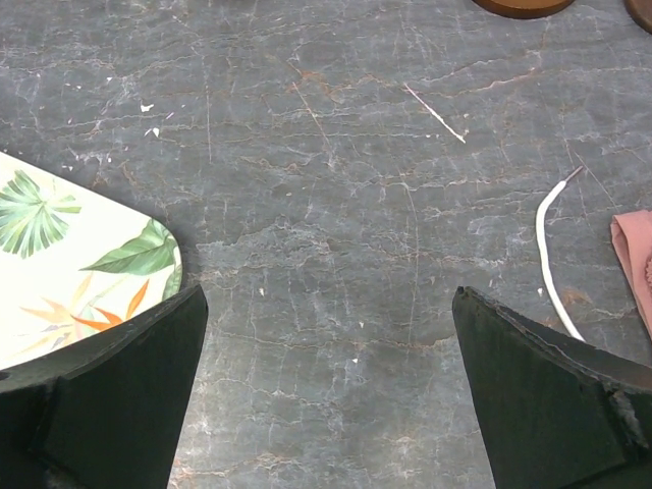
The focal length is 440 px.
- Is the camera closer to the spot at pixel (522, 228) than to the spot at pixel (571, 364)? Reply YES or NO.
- NO
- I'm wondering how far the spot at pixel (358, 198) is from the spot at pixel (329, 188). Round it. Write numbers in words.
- Two centimetres
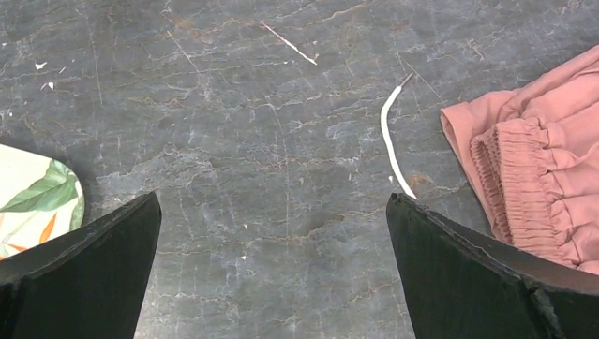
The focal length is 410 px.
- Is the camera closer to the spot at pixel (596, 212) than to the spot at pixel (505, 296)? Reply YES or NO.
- NO
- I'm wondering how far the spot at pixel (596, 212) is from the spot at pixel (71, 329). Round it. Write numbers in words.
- Thirty-two centimetres
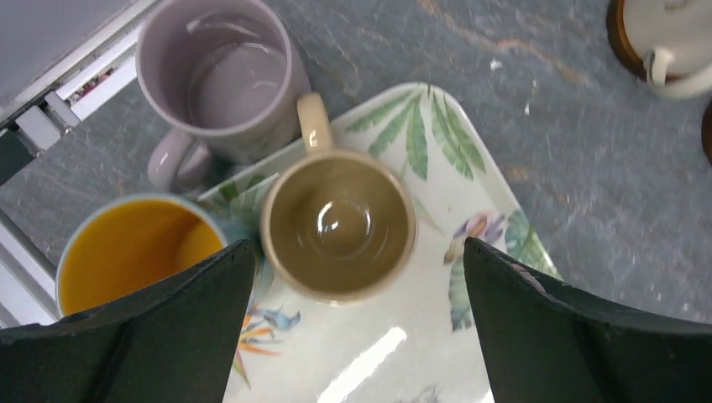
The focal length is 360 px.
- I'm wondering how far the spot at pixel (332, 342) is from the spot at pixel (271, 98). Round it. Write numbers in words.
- Twenty centimetres
